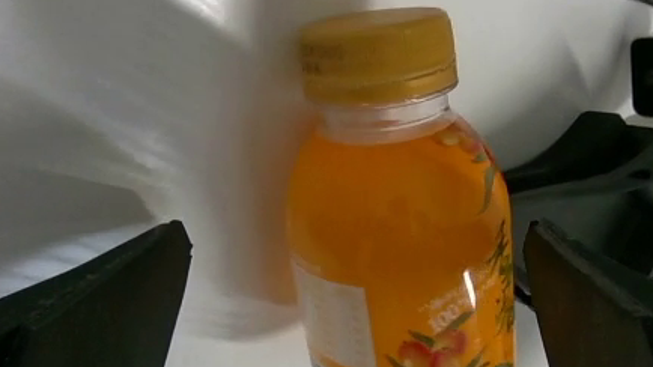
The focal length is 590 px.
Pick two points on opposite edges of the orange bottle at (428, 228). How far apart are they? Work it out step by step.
True span ≈ 5.9 cm
Opposite edges: (291, 243), (509, 220)
Apparent span = sqrt((509 - 291)^2 + (243 - 220)^2) = 219 px
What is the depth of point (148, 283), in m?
0.12
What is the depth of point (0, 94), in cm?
11.6
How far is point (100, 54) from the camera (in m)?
0.13
